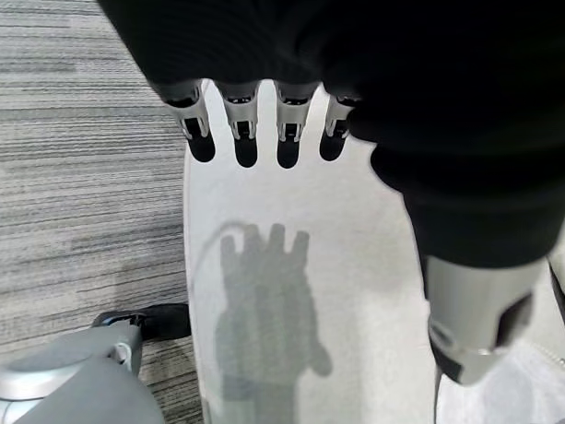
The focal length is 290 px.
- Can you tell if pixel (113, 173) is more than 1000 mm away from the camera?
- no
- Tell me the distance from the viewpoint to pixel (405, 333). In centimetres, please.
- approx. 27.4 cm
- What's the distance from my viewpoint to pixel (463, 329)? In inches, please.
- approx. 3.0 in
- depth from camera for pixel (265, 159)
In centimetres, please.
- approx. 27.6 cm
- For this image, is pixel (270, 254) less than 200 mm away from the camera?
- no
